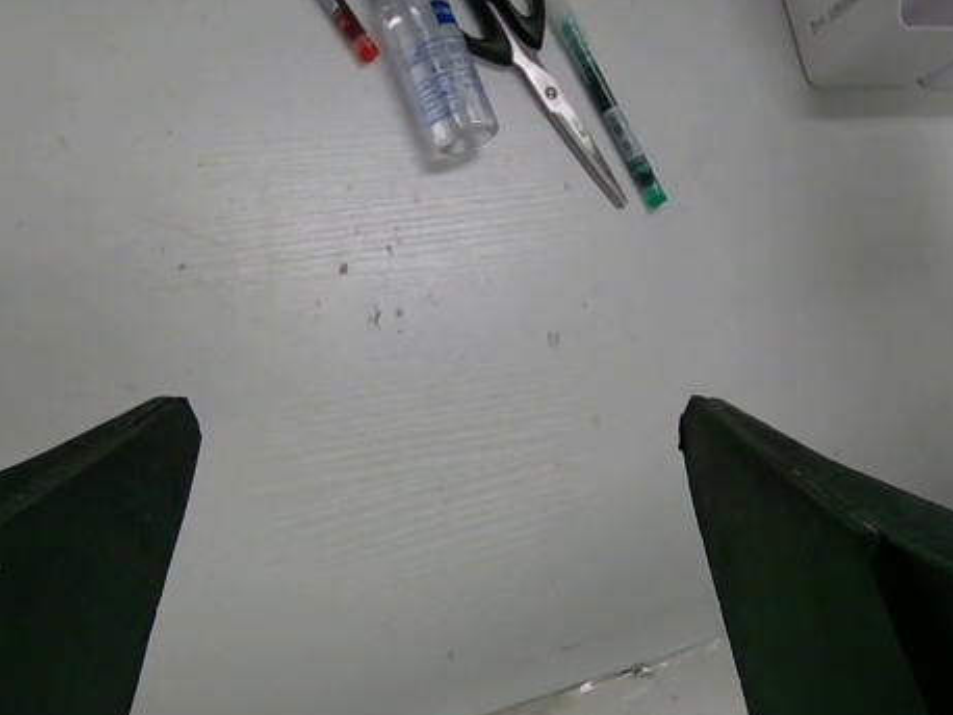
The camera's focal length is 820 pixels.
Using pixel coordinates with the origin at the top-left corner, does the red pen located at (x=331, y=7) have a smaller x value than the black-handled scissors located at (x=512, y=32)? -> Yes.
If I nudge the red pen located at (x=331, y=7) away from the green pen located at (x=562, y=21), which way does it travel in the photo, right or left? -> Left.
